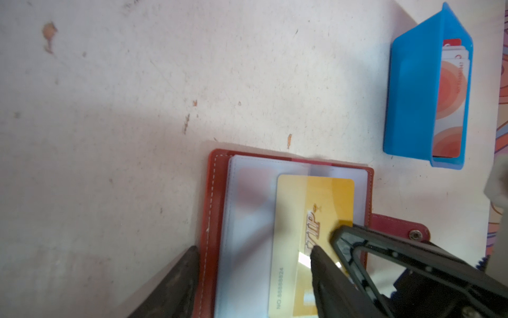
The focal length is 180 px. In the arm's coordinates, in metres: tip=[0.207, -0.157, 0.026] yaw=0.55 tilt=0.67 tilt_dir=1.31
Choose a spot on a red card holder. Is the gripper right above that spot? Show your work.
Red card holder: pixel (213, 209)
Going straight down, the gripper lands at: (248, 253)
Offset right in the image ≈ -0.017 m
Offset up in the image ≈ 0.023 m
Image right, in the arm's axes = (cos(yaw), sin(yaw)) = (cos(0.55), sin(0.55)) = (0.853, 0.523)
Image up, in the arm's axes = (-sin(yaw), cos(yaw)) = (-0.523, 0.853)
Move = offset right · image right + offset up · image up = -0.017 · (0.853, 0.523) + 0.023 · (-0.523, 0.853) = (-0.027, 0.011) m
Goal = tip + move = (0.207, -0.157) + (-0.027, 0.011) = (0.180, -0.146) m
Length of the move = √((-0.027)² + 0.011²) = 0.029 m
Lined up (within 0.02 m)? 0.029 ≥ 0.02, so no
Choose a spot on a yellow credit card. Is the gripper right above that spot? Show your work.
Yellow credit card: pixel (316, 198)
Going straight down, the gripper lands at: (248, 253)
Offset right in the image ≈ 0.045 m
Offset up in the image ≈ 0.025 m
Image right, in the arm's axes = (cos(yaw), sin(yaw)) = (cos(0.55), sin(0.55)) = (0.853, 0.523)
Image up, in the arm's axes = (-sin(yaw), cos(yaw)) = (-0.523, 0.853)
Move = offset right · image right + offset up · image up = 0.045 · (0.853, 0.523) + 0.025 · (-0.523, 0.853) = (0.025, 0.045) m
Goal = tip + move = (0.207, -0.157) + (0.025, 0.045) = (0.232, -0.112) m
Length of the move = √(0.025² + 0.045²) = 0.051 m
Lined up (within 0.02 m)? 0.051 ≥ 0.02, so no
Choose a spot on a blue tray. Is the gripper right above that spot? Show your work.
Blue tray: pixel (412, 96)
Going straight down, the gripper lands at: (248, 253)
Offset right in the image ≈ 0.161 m
Offset up in the image ≈ 0.101 m
Image right, in the arm's axes = (cos(yaw), sin(yaw)) = (cos(0.55), sin(0.55)) = (0.853, 0.523)
Image up, in the arm's axes = (-sin(yaw), cos(yaw)) = (-0.523, 0.853)
Move = offset right · image right + offset up · image up = 0.161 · (0.853, 0.523) + 0.101 · (-0.523, 0.853) = (0.085, 0.170) m
Goal = tip + move = (0.207, -0.157) + (0.085, 0.170) = (0.292, 0.013) m
Length of the move = √(0.085² + 0.170²) = 0.190 m
Lined up (within 0.02 m)? 0.190 ≥ 0.02, so no
